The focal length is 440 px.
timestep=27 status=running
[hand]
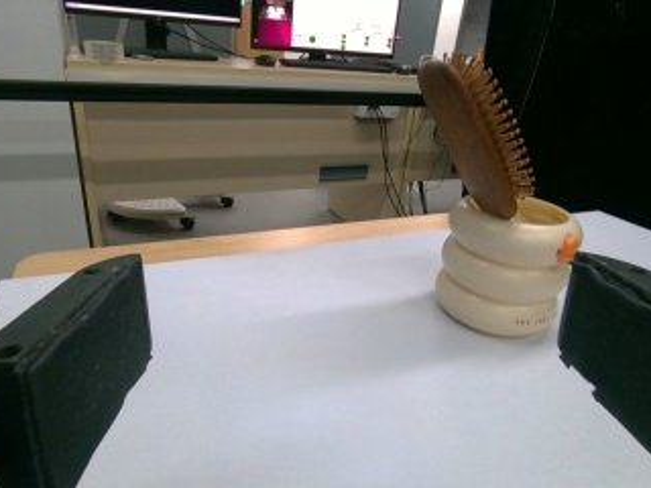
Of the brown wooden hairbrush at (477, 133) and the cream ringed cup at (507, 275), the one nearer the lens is the brown wooden hairbrush.
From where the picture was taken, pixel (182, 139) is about 1.41 m away.
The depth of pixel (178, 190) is 1.48 m.
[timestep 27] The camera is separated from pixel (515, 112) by 1.49 m.
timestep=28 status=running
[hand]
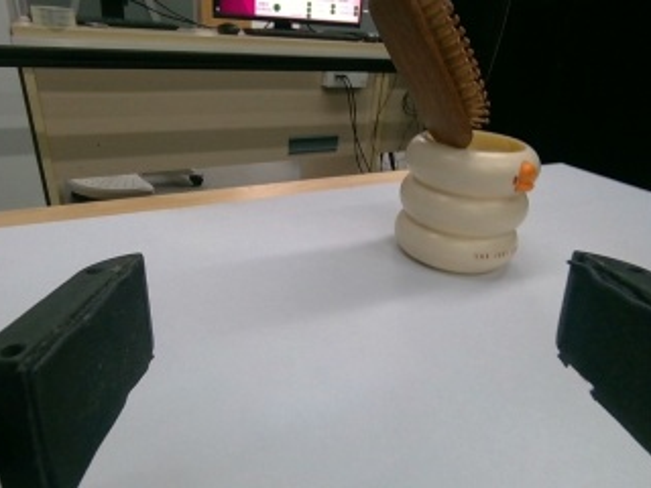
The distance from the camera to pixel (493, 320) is 0.31 m.
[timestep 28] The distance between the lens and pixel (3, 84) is 1.12 m.
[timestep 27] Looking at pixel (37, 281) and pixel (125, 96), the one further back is pixel (125, 96).
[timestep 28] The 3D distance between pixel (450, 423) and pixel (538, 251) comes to 0.25 m.
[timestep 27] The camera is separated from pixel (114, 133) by 1.31 m.
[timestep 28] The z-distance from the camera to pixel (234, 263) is 0.35 m.
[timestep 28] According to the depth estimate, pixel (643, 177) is 1.32 m from the camera.
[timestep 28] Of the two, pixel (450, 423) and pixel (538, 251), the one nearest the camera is pixel (450, 423).
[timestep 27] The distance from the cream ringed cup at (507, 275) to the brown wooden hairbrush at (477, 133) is 0.12 m.
